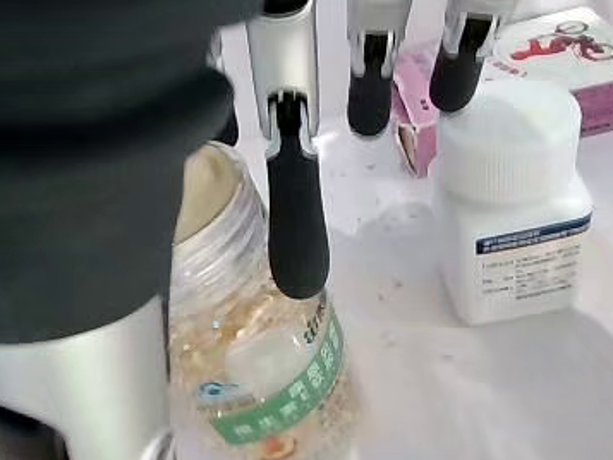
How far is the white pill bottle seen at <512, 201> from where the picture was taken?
13.6 centimeters.
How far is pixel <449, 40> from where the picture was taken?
13.1 centimeters.
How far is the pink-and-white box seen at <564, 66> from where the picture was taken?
22.6 centimeters.
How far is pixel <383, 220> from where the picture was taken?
21.4 centimeters.
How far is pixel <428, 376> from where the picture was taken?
15.9 centimeters.
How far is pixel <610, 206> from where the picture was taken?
19.4 centimeters.
